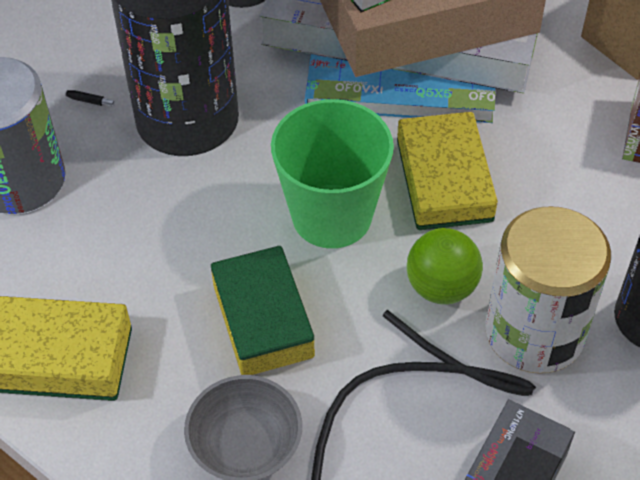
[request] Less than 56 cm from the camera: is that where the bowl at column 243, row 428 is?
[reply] nope
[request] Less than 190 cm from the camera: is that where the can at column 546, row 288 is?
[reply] yep
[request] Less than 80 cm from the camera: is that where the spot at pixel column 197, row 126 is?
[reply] nope
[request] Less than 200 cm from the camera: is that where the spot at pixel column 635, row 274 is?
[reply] yep
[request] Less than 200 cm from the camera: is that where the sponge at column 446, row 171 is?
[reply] yep
